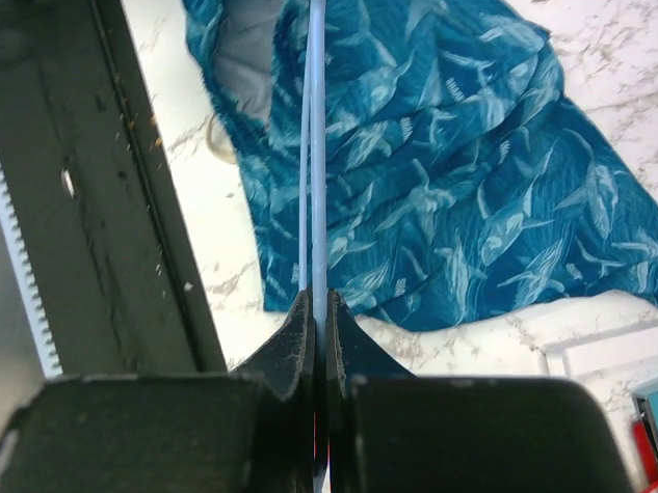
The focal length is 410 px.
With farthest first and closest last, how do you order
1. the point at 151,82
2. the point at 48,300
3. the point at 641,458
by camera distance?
1. the point at 641,458
2. the point at 151,82
3. the point at 48,300

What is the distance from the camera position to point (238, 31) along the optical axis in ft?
1.323

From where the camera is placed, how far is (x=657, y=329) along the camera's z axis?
1.387ft

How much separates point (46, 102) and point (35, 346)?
22.6 cm

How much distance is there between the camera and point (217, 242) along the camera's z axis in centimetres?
39.1

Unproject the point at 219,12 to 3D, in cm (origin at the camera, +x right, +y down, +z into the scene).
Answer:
(-9.3, -19.9, 34.2)

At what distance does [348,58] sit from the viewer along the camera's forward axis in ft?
1.323

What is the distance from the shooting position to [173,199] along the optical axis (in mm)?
392

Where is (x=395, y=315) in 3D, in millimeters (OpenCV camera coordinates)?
(63, 65, 388)

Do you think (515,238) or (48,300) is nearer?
(48,300)

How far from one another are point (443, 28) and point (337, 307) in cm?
35.8

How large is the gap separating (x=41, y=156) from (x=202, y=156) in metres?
0.145

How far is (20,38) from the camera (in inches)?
14.73

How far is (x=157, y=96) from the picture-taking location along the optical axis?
392mm

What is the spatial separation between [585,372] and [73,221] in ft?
1.708

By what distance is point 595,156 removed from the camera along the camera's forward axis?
1.418ft

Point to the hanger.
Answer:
(313, 153)

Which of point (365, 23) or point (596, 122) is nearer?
point (365, 23)
